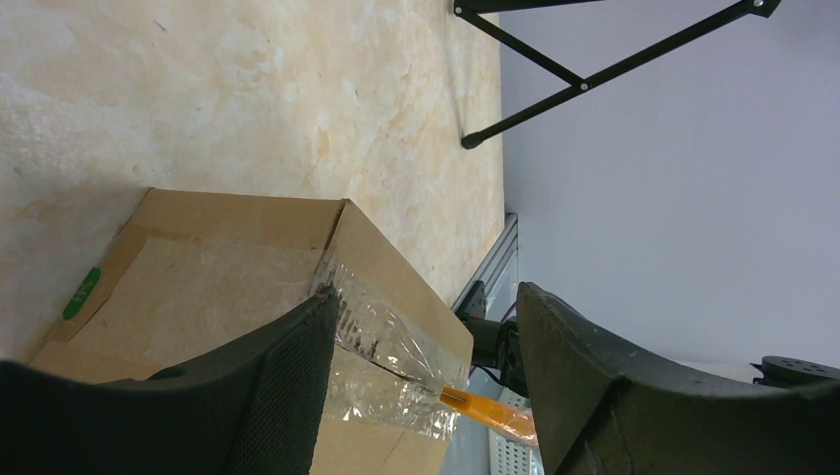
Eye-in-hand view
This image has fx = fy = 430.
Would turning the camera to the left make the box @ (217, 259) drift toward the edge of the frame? no
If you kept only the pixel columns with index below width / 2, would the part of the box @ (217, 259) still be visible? yes
